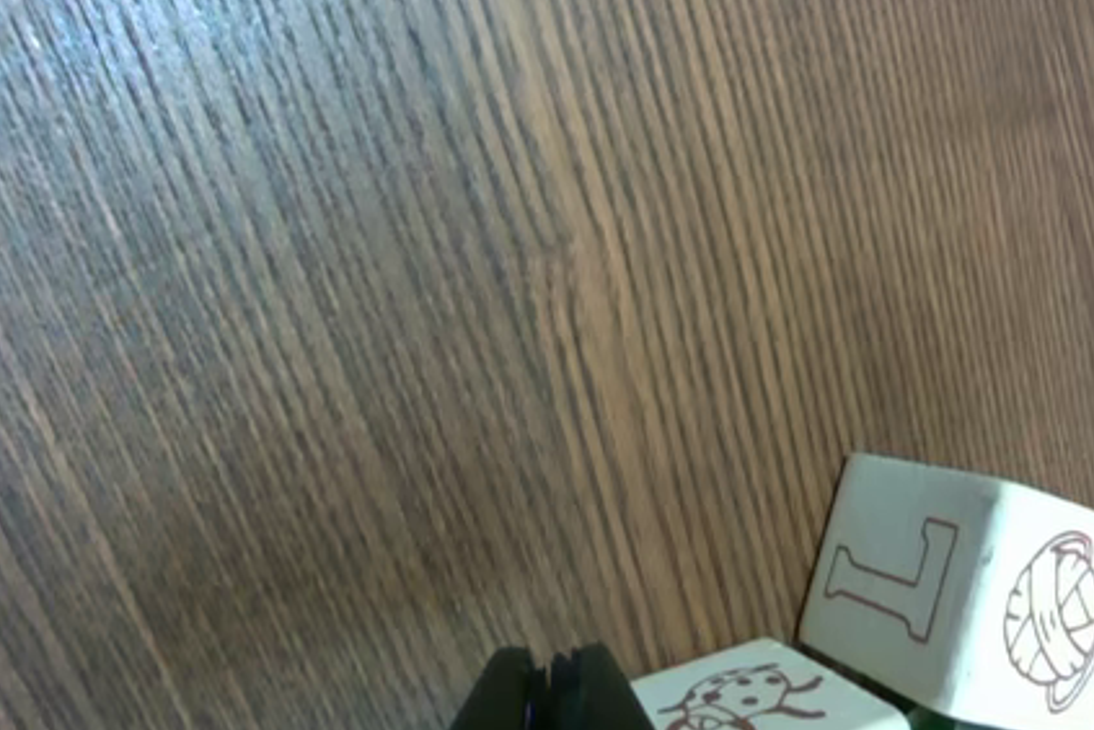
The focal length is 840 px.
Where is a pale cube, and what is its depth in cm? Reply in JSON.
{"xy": [978, 575], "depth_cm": 10.2}
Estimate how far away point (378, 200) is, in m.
0.101
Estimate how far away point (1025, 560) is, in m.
0.104
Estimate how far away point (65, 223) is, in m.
0.089
